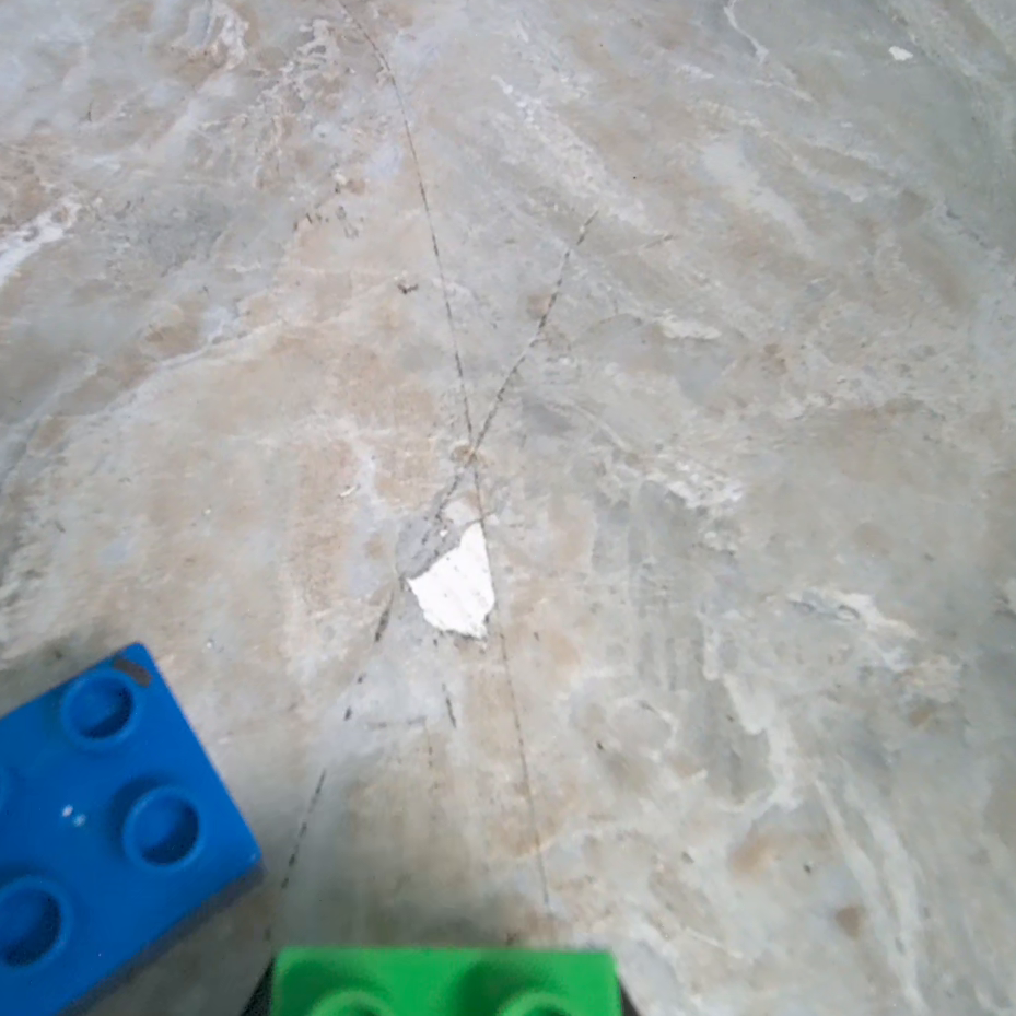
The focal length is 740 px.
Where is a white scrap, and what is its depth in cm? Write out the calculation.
Location: (457, 595)
Edges: (413, 591), (492, 578)
Size in pixels = √((492 - 413)² + (591 - 578)²) = 80 px
Real size ≈ 1.4 cm
Distance = focal length × real size / size in pixels = 740 × 1.4 / 80 = 12.9 cm
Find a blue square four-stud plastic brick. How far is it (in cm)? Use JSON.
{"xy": [78, 832], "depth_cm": 8.7}
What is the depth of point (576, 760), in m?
0.12
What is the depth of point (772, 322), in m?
0.17
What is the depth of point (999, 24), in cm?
26.2
